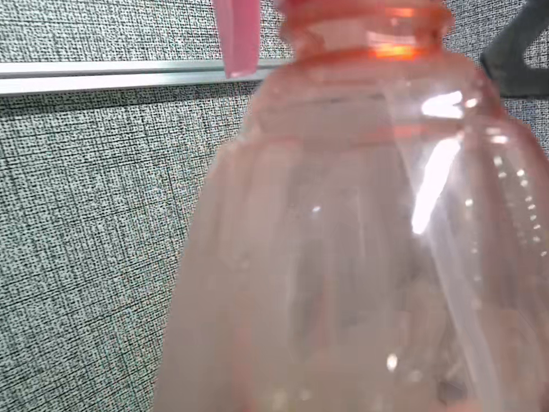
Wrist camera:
Q: Pick the farther one: the spot at pixel (x=135, y=345) or the spot at pixel (x=3, y=3).
A: The spot at pixel (x=135, y=345) is the farther one.
Q: The spot at pixel (x=224, y=84) vs the spot at pixel (x=31, y=180), which is nearer the lens?
A: The closer one is the spot at pixel (x=31, y=180).
Q: Need depth of the spot at pixel (x=174, y=99) from the camera.
A: About 565 mm.
Q: The spot at pixel (x=66, y=41) from the spot at pixel (x=3, y=3), distance?
A: My estimate is 55 mm.
